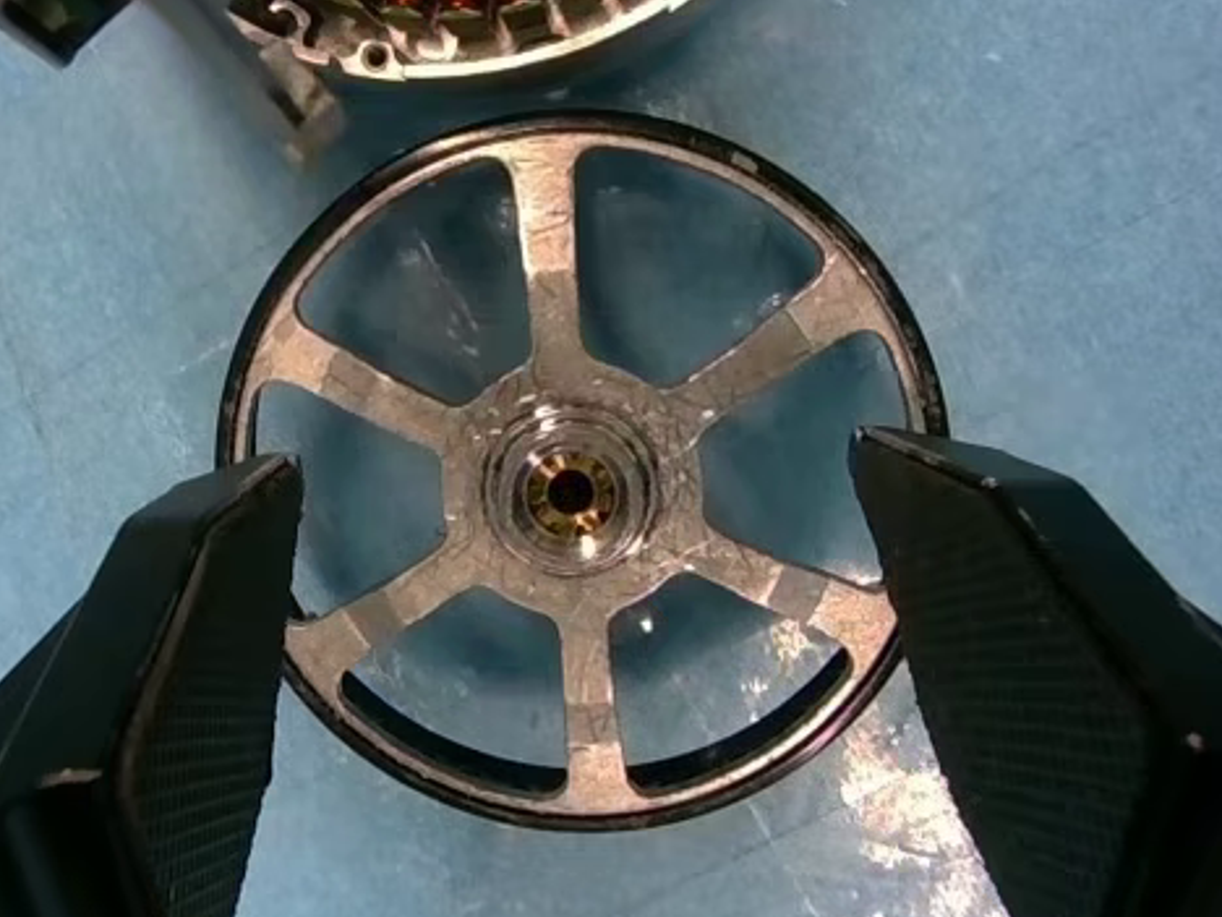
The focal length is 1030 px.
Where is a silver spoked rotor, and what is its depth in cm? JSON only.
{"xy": [570, 466], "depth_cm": 11.6}
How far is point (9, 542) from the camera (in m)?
0.154
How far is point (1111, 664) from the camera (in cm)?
6.5
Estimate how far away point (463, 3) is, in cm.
11.2
